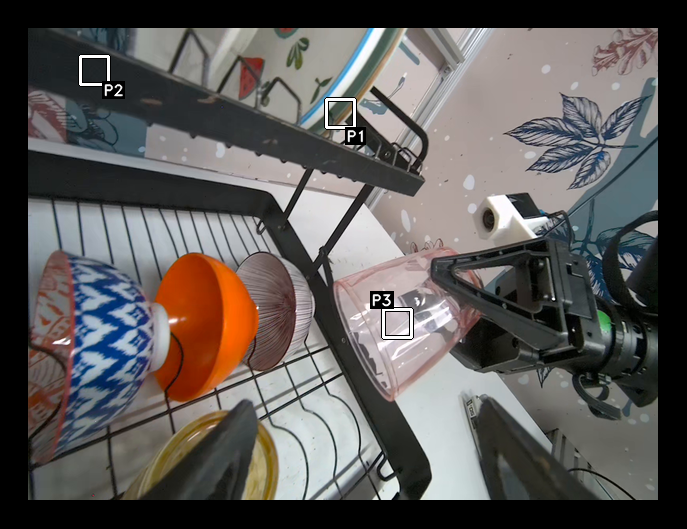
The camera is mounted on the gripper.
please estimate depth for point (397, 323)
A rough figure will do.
The depth is 0.16 metres.
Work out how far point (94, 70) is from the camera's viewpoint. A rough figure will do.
0.09 metres from the camera.
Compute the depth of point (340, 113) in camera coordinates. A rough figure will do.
0.15 metres from the camera.
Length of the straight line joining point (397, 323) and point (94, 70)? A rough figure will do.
The distance is about 0.16 metres.
